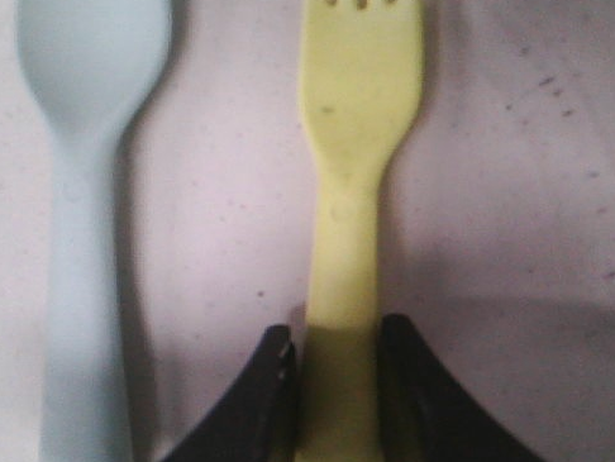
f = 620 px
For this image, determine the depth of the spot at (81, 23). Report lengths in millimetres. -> 131
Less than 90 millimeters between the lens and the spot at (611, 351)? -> No.
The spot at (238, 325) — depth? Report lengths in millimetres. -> 136
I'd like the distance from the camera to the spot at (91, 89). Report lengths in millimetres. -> 131
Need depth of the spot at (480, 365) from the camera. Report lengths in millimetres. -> 127
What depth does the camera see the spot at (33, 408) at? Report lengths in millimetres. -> 144
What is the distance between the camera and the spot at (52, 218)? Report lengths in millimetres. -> 133
